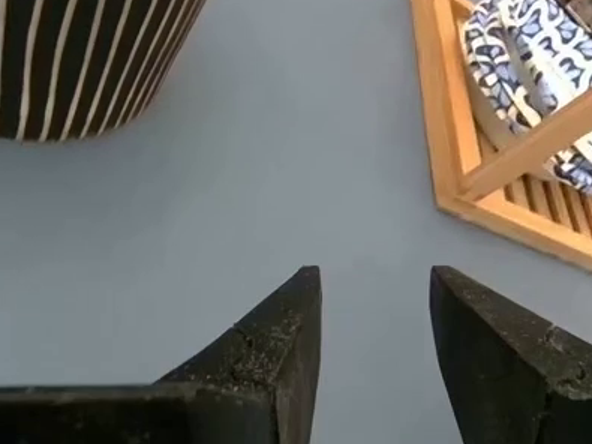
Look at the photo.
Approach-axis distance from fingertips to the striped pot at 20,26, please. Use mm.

54

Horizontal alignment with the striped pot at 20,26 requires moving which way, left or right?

left

